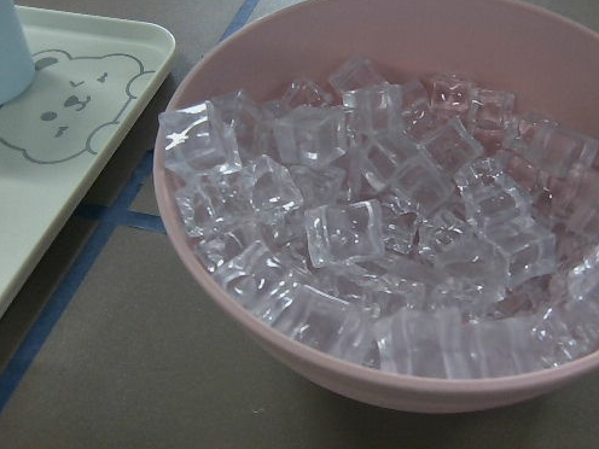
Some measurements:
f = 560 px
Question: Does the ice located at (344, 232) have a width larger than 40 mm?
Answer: no

